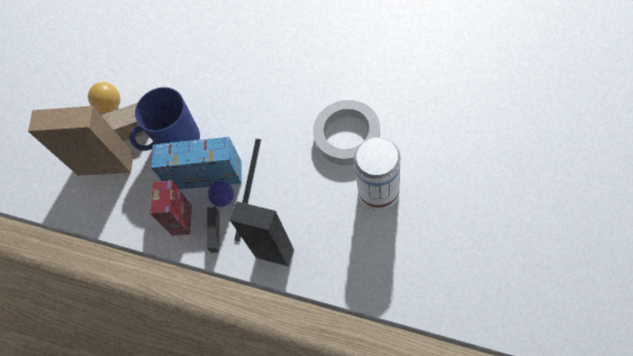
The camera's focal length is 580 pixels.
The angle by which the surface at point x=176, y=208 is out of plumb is 0 deg.
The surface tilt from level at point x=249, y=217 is 0 deg.
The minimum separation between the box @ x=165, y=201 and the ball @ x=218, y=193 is 0.035 meters.
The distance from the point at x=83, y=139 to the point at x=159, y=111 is 0.149 meters.
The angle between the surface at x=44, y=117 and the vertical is 90 deg.
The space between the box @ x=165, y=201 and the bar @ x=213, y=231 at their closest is 0.034 meters.
